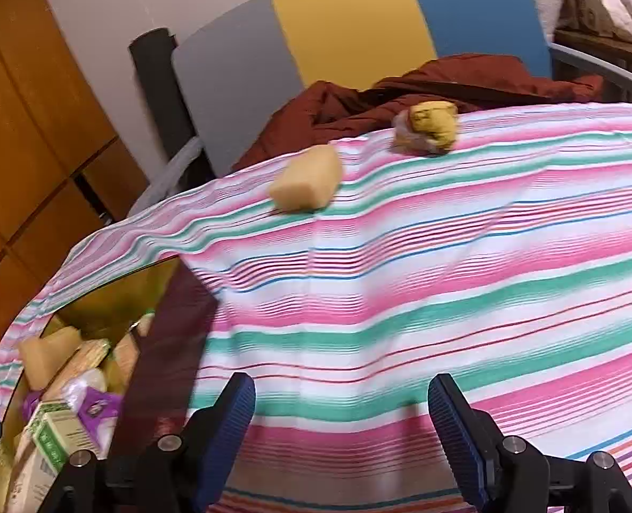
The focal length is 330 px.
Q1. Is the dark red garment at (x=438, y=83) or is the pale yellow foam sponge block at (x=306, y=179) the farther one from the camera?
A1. The dark red garment

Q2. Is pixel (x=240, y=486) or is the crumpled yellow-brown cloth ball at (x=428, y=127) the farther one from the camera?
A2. The crumpled yellow-brown cloth ball at (x=428, y=127)

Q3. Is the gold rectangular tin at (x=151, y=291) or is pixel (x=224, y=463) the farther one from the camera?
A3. The gold rectangular tin at (x=151, y=291)

